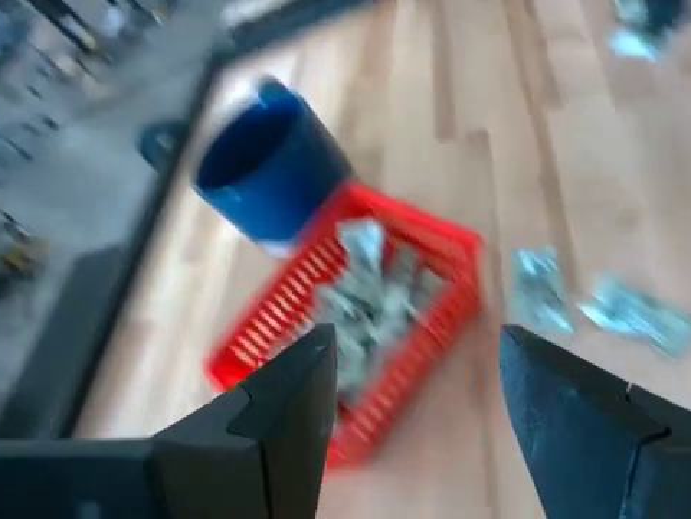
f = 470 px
### What's the z-distance of the point at (x=576, y=483) from the camera?
(A) 7 centimetres
(B) 22 centimetres
(C) 4 centimetres
(D) 12 centimetres
A

### Could you estimate how far the point at (x=386, y=173) is from the camera?
(A) 19 centimetres
(B) 38 centimetres
(C) 5 centimetres
(D) 9 centimetres
B

### What's the depth of the point at (x=493, y=457) in this frame?
(A) 35 centimetres
(B) 23 centimetres
(C) 52 centimetres
(D) 15 centimetres
B

### Give the depth of the point at (x=213, y=116) relative to the camera.
(A) 36 centimetres
(B) 58 centimetres
B

### Report the depth value at the point at (x=353, y=496).
(A) 47 centimetres
(B) 8 centimetres
(C) 26 centimetres
(D) 14 centimetres
C

### How far apart, point to point, are the point at (x=353, y=496) and the point at (x=576, y=483)?
(A) 21 centimetres
(B) 44 centimetres
A

### Is it the point at (x=88, y=61) or the point at (x=118, y=475) that's closer to the camera?
(A) the point at (x=88, y=61)
(B) the point at (x=118, y=475)
B

### Judging from the image, how far is the point at (x=88, y=61) from the point at (x=213, y=116)?
(A) 391 centimetres
(B) 249 centimetres
A

